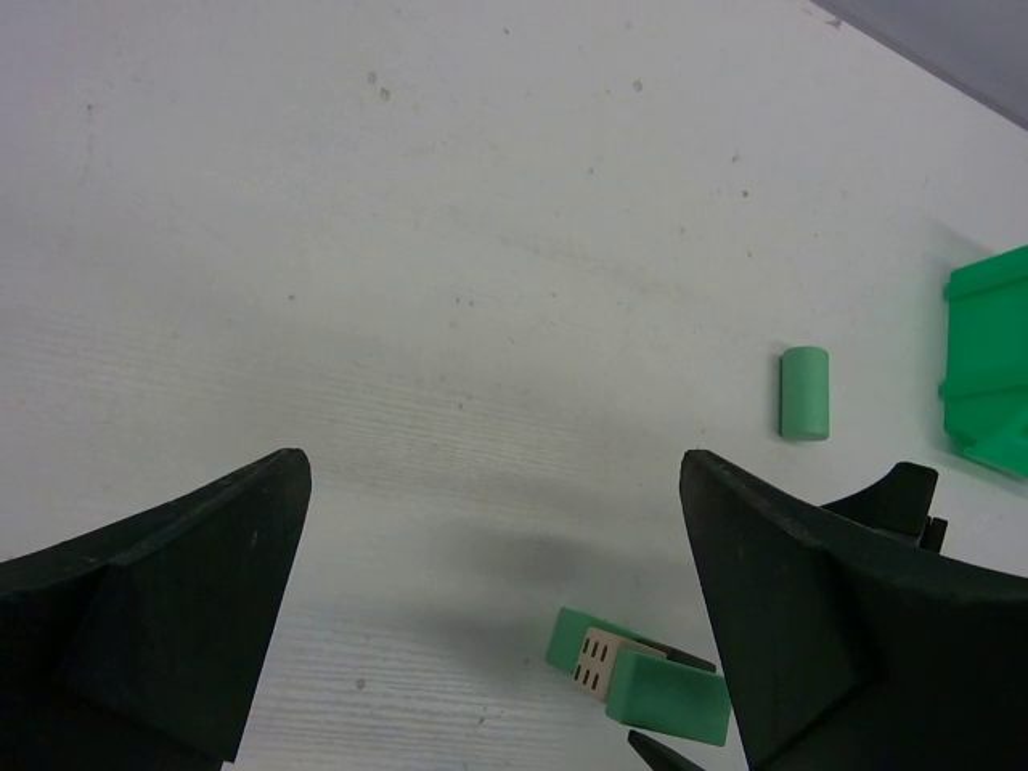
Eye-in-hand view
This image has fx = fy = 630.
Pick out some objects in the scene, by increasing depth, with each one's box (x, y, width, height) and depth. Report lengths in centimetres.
- green cylinder: [779, 347, 51, 95]; 40.8 cm
- green plastic bin: [940, 246, 88, 229]; 46.9 cm

